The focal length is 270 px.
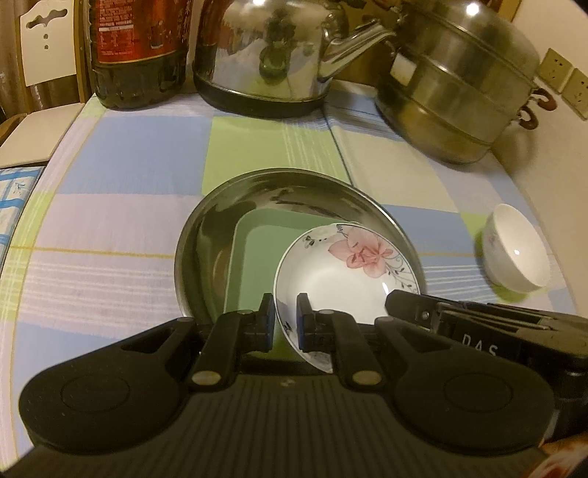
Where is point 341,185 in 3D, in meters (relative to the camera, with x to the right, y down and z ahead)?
(0.056, -0.048, 0.272)

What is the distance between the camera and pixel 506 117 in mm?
313

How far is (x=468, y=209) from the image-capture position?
352 mm

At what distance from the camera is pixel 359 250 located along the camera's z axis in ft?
0.623

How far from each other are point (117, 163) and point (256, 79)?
20.7 centimetres

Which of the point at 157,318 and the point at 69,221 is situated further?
the point at 69,221

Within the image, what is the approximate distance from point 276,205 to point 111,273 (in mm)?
163

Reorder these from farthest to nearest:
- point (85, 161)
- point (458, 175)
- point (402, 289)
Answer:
point (458, 175), point (85, 161), point (402, 289)

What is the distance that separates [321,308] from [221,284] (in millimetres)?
79

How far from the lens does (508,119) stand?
31.9 cm

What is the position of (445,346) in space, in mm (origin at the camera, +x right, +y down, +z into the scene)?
(49, 35, 69)

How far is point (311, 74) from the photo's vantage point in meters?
0.332

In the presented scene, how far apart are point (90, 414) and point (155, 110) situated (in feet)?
1.291

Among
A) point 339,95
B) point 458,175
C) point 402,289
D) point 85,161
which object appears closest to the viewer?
point 402,289

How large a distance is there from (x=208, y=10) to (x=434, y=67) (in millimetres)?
324

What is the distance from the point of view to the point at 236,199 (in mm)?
238

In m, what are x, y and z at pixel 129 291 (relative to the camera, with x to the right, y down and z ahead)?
(-0.127, 0.048, 0.193)

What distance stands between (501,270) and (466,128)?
0.749ft

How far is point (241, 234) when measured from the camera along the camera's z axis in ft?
0.786

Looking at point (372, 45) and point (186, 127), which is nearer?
point (372, 45)

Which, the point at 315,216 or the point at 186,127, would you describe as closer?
the point at 315,216

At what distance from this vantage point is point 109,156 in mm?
268

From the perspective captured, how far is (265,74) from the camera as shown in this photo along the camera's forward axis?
1.050ft
